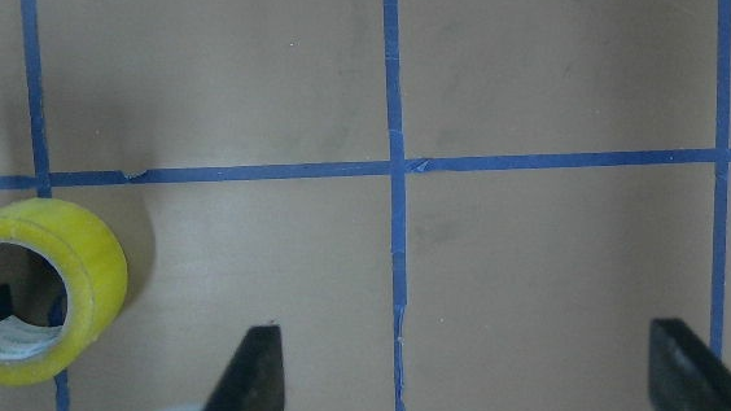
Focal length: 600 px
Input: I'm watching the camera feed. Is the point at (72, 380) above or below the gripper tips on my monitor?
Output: Below
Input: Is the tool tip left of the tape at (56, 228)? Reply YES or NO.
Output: NO
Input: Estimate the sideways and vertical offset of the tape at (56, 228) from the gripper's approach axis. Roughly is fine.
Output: Left by 0.24 m and down by 0.04 m
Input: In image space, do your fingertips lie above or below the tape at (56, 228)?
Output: Below
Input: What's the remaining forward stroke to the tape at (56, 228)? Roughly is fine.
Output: Approx. 0.22 m
